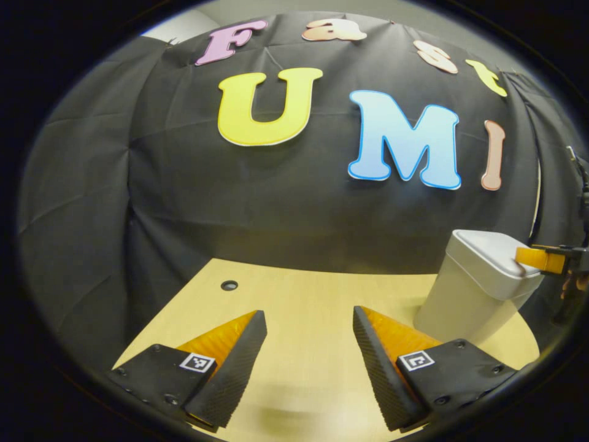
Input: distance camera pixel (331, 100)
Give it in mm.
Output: That's 465 millimetres.
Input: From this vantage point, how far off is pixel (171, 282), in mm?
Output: Maybe 808 millimetres.
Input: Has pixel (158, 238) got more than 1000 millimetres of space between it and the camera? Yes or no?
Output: No.
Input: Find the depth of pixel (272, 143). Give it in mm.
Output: 536 millimetres from the camera.
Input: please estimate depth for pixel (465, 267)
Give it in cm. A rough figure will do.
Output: It's about 26 centimetres away.
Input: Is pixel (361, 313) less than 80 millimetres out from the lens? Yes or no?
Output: No.
